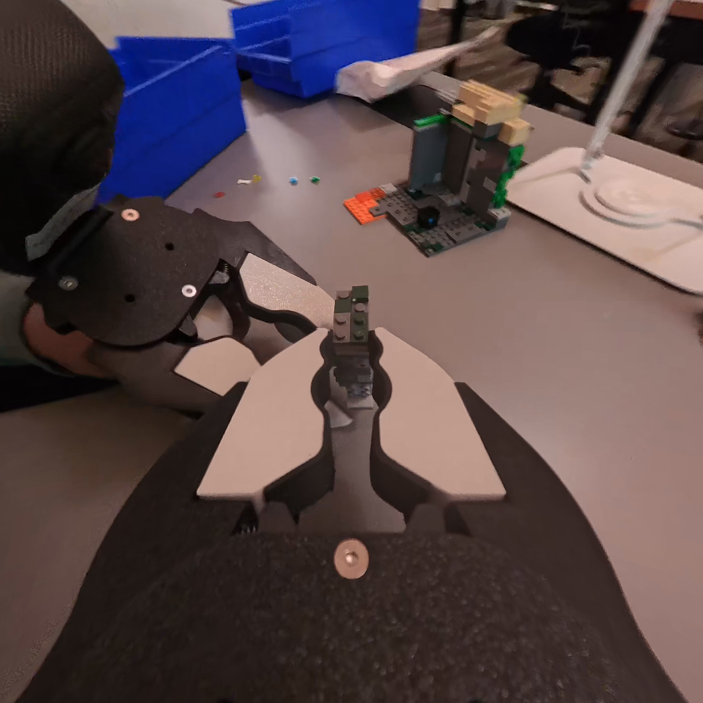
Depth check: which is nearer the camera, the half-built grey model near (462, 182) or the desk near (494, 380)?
The desk.
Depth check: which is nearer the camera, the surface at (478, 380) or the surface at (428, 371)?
The surface at (428, 371).
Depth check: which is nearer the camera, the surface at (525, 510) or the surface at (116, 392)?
The surface at (525, 510).
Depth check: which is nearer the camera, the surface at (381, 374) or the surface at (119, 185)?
The surface at (381, 374).
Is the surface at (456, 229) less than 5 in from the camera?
No.
